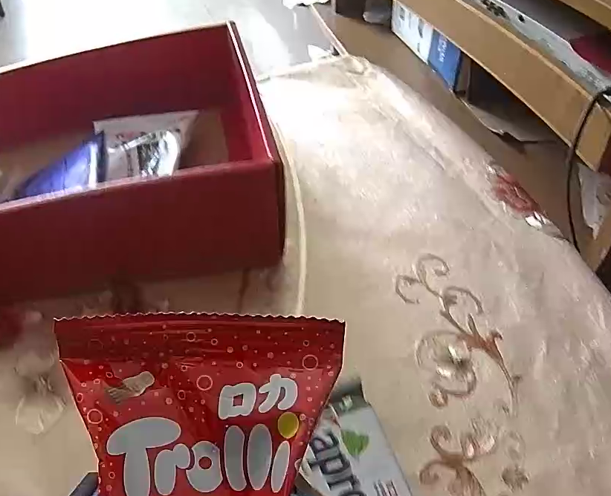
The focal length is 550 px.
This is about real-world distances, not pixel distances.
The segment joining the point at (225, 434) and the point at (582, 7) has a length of 43.9 cm.
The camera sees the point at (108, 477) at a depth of 11.2 cm.
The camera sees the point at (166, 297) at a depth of 28.4 cm.
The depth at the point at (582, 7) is 38.5 cm.
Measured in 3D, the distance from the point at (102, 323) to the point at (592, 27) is 54.7 cm.
